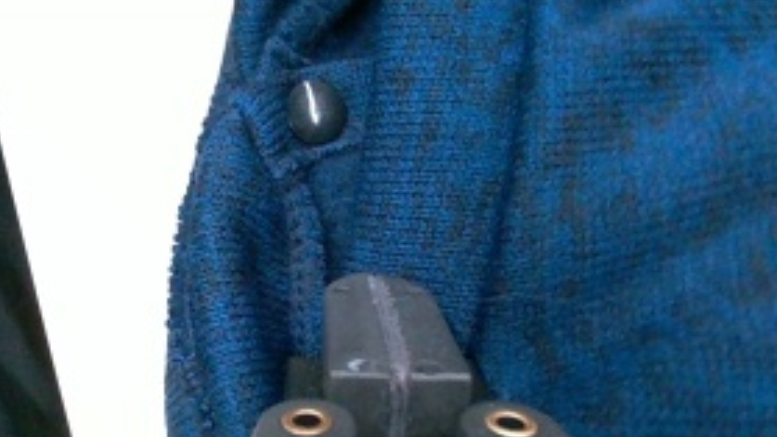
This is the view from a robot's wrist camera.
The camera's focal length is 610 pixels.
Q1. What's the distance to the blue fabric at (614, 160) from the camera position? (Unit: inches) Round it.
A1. Depth: 4 inches.

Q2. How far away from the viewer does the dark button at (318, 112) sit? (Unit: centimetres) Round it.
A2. That's 13 centimetres.

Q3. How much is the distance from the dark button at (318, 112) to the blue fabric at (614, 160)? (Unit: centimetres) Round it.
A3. About 6 centimetres.

